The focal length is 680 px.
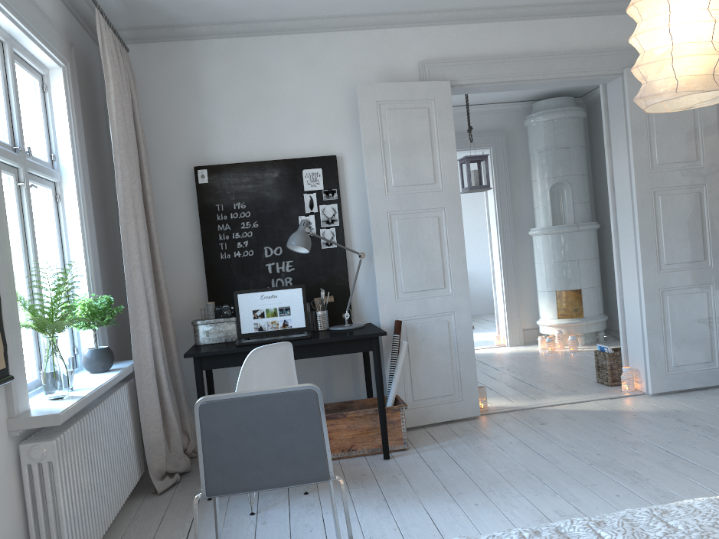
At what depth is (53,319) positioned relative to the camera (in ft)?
8.92

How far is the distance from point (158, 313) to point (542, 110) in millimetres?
5133

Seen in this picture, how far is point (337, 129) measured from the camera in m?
4.67

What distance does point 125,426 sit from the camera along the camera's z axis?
3517 millimetres

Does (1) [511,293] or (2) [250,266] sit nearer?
(2) [250,266]

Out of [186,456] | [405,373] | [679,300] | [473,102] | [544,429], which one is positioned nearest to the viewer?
[186,456]

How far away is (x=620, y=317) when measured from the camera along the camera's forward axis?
5.22 metres

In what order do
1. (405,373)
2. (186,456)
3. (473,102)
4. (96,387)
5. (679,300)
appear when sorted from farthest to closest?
(473,102), (679,300), (405,373), (186,456), (96,387)

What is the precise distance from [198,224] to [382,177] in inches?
50.0

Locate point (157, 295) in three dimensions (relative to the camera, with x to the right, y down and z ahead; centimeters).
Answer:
(-126, 16, 422)

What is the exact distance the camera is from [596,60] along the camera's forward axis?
4.86 metres

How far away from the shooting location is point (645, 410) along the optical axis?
452 cm

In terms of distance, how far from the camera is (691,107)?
2332 mm

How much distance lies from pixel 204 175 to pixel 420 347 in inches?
72.7

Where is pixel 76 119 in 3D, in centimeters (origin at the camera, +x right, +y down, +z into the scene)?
(-153, -81, 370)

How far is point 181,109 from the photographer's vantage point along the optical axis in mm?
4542

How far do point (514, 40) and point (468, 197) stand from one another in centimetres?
723

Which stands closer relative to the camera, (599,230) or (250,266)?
(250,266)

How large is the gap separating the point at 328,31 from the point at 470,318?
2.18 meters

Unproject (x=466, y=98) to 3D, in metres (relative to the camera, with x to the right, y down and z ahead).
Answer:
(0.98, -1.56, 6.27)

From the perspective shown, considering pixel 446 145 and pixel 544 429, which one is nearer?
pixel 544 429

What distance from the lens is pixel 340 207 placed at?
462cm

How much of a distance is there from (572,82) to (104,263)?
11.3ft
